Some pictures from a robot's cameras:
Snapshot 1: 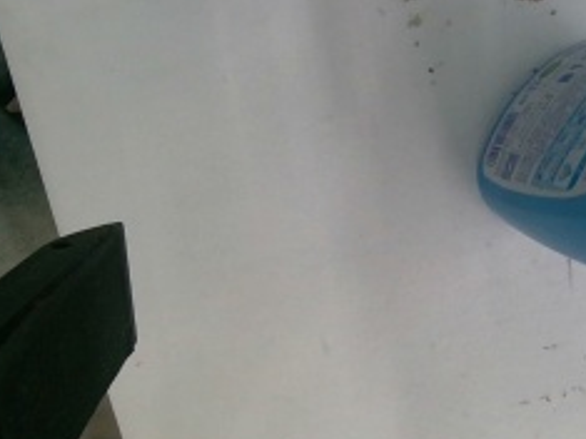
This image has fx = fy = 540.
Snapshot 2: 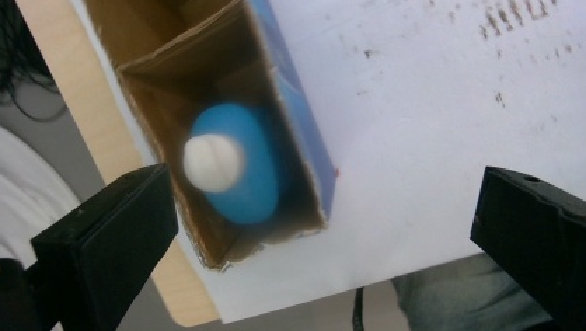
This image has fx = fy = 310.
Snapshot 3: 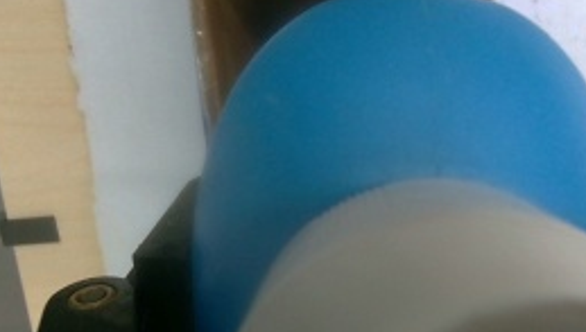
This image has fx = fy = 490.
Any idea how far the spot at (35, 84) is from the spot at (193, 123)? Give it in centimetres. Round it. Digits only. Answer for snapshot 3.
12
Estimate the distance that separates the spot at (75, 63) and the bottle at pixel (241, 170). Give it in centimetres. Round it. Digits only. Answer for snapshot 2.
37
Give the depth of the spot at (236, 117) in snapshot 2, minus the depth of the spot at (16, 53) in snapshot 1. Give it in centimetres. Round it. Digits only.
-7
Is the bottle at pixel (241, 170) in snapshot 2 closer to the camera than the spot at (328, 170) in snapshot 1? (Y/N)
Y.
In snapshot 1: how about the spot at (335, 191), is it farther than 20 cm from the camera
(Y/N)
Y.
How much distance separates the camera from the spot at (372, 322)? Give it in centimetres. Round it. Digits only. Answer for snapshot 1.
27
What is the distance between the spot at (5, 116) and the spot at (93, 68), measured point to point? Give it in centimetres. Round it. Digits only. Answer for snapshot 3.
8
